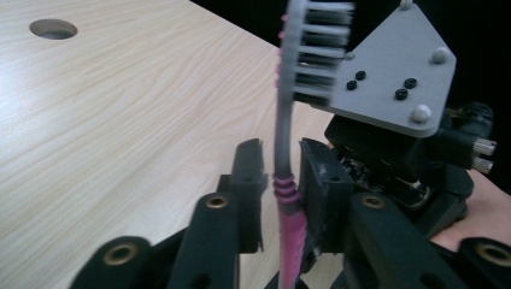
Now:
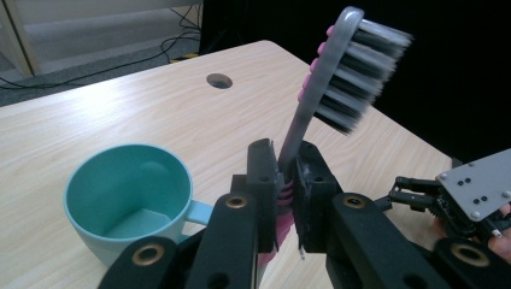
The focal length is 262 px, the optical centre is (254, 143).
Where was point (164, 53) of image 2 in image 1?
hidden
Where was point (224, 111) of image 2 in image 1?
[59, 70]
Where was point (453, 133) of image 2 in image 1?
hidden
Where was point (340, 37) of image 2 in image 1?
moved
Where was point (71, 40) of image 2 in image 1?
out of view
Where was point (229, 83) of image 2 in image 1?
[72, 31]
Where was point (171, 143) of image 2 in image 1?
out of view
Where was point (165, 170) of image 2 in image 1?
out of view
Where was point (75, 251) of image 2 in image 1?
out of view
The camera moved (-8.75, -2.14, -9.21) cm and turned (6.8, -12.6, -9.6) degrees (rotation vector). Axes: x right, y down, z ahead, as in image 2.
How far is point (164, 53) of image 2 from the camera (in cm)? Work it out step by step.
Match in image 1: hidden, so can't triangulate
Estimated depth ≈ 169.5 cm
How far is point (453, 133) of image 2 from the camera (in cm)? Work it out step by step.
Match in image 1: hidden, so can't triangulate
Estimated depth ≈ 86.8 cm
